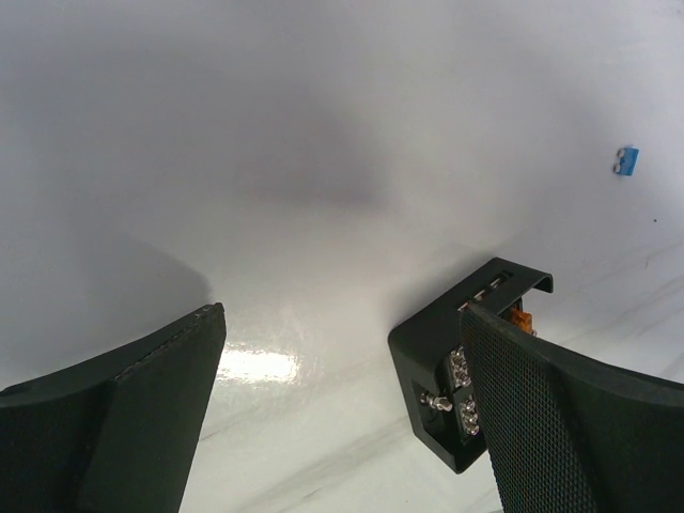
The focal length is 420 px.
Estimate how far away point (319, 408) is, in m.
0.198
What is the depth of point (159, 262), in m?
0.140
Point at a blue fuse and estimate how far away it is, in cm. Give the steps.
Position in the image: (627, 155)
Edges: (622, 175), (629, 146)
Apparent span = √((629 - 622)² + (175 - 146)²) = 30 px
True span ≈ 2.0 cm
Depth = focal length × true span / apparent span = 420 × 2.0 / 30 = 28.0 cm
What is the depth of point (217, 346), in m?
0.146
